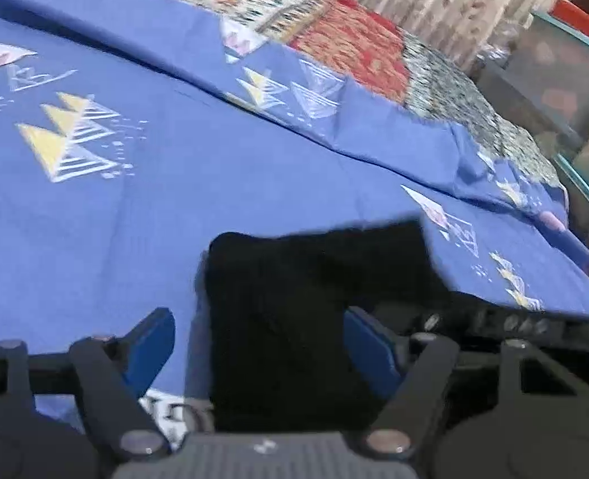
Question: How far into the scene is the point at column 55, row 204, counting from the camera?
Answer: 10.1 inches

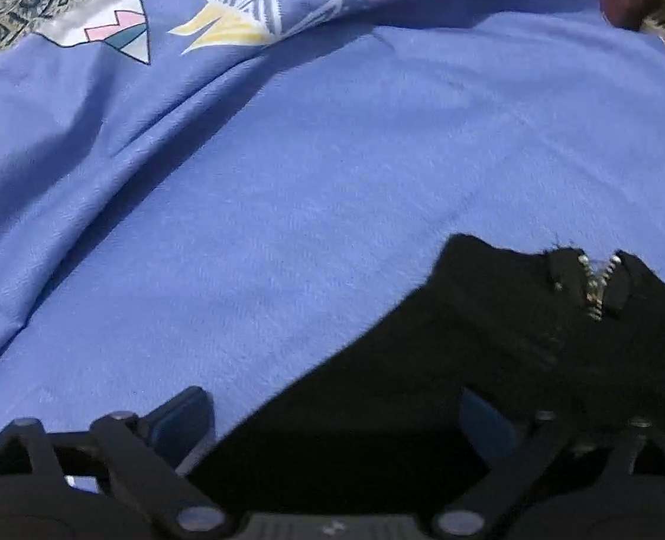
Question: How far into the scene is the point at column 29, row 367, counting from the camera?
Answer: 7.1 inches

